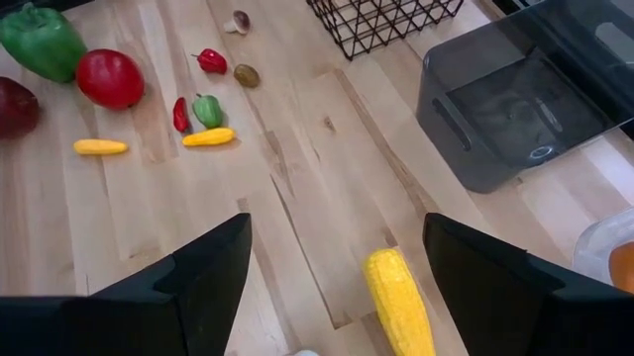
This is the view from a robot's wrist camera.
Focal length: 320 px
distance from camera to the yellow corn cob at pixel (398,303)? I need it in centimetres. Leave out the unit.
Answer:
26.1
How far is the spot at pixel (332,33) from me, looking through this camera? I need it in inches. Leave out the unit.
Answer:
16.7
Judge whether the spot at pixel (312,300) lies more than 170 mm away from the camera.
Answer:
yes
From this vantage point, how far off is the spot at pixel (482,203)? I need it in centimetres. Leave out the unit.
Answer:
32.1
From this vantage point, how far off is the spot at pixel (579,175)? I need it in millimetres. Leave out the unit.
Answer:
324
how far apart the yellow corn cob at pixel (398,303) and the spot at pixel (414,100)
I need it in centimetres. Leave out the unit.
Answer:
22.7
